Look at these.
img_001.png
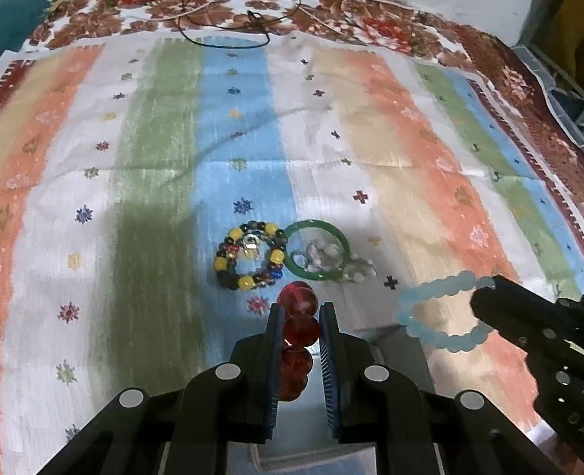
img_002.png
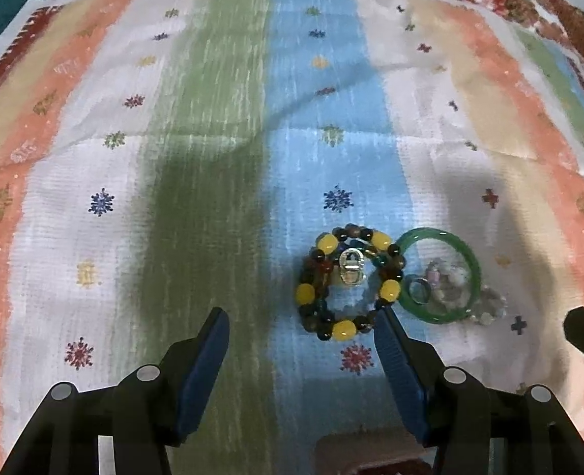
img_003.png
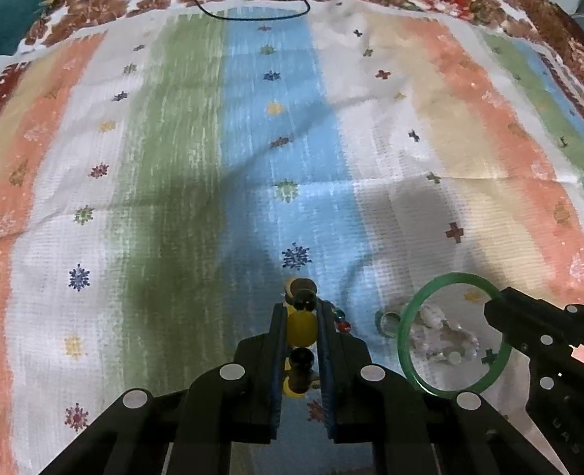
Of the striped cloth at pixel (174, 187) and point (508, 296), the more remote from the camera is the striped cloth at pixel (174, 187).
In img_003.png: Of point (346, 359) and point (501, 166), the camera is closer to point (346, 359).
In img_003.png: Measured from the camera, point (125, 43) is 37 cm away.
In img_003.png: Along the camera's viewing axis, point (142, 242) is 24 cm out.
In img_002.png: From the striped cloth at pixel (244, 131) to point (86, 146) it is 15 cm.
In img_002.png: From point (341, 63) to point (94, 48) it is 31 cm.
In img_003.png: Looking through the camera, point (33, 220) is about 24 cm away.
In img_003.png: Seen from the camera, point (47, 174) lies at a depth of 26 cm.
